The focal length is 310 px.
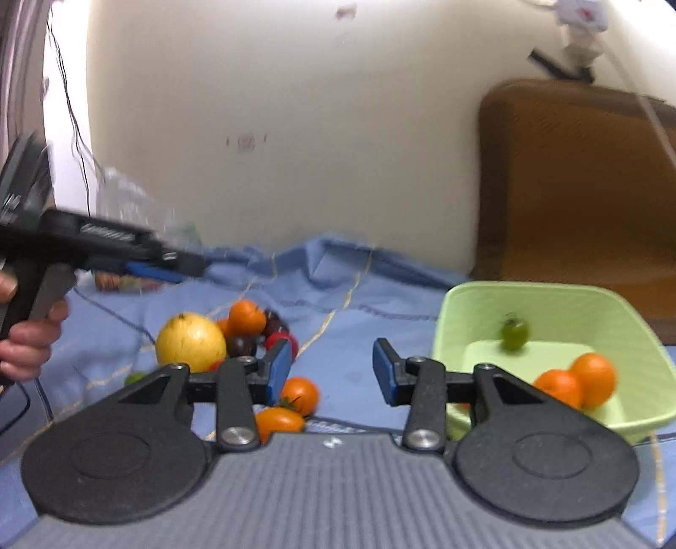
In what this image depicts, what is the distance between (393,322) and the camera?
324mm

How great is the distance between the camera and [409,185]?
0.394 metres

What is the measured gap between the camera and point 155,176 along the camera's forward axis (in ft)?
1.896

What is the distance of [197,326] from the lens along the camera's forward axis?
0.256m

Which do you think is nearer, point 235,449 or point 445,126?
point 235,449

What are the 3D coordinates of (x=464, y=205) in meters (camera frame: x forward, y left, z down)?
(0.374, -0.173, -0.086)

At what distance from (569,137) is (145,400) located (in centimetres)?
41.8

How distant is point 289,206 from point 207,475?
46.1 centimetres

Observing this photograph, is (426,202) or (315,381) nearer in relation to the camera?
(315,381)

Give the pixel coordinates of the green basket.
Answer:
[634,321]

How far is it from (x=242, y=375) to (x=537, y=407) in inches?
3.13

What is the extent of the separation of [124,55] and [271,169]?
514mm

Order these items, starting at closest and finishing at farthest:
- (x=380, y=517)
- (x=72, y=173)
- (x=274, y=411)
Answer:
(x=380, y=517) < (x=274, y=411) < (x=72, y=173)

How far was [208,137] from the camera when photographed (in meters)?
0.488

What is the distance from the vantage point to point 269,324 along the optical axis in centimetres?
31.1

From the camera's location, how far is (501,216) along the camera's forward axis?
342 millimetres

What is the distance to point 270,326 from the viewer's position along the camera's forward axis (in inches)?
12.13

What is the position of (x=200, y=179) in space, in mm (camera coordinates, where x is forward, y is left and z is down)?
(531, 237, -170)
